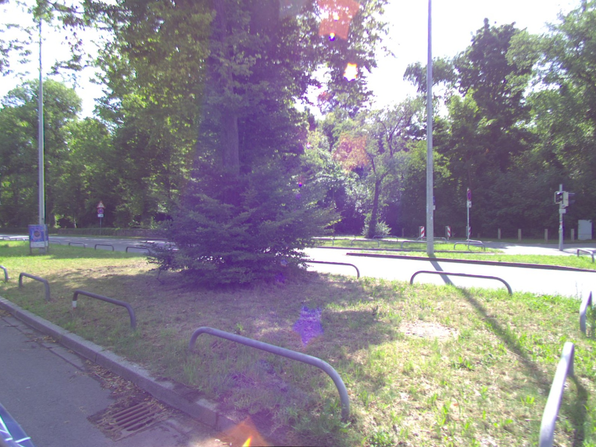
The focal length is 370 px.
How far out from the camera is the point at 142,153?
30622 millimetres

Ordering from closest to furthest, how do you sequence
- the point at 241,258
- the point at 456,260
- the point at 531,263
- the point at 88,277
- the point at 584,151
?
the point at 241,258, the point at 88,277, the point at 531,263, the point at 456,260, the point at 584,151

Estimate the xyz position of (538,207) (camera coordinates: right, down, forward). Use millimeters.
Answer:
(17851, -1137, 28080)

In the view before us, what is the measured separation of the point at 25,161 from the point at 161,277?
54.6 metres

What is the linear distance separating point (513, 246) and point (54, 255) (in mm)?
23735

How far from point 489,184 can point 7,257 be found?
108 feet

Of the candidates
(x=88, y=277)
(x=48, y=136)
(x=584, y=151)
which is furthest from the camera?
(x=48, y=136)

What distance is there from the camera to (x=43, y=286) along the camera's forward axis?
298 inches

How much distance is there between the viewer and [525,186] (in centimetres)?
2851

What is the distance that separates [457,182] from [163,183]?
2616 centimetres

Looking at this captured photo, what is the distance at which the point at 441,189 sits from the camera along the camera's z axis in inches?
1277

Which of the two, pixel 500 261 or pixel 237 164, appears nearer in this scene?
pixel 237 164

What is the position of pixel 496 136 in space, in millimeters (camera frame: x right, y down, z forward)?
(18947, -8128, 36035)

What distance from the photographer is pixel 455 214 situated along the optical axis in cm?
3215

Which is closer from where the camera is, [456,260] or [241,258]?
[241,258]

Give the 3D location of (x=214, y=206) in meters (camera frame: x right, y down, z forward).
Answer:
(-1.52, -0.30, 6.73)

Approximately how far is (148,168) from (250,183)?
94.4 ft

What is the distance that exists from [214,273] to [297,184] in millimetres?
2486

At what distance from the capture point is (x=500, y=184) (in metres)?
29.5

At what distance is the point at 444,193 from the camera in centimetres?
3289

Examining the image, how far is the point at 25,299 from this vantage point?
6411 mm

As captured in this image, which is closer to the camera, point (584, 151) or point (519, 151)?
point (584, 151)

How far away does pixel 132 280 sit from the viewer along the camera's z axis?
796 cm
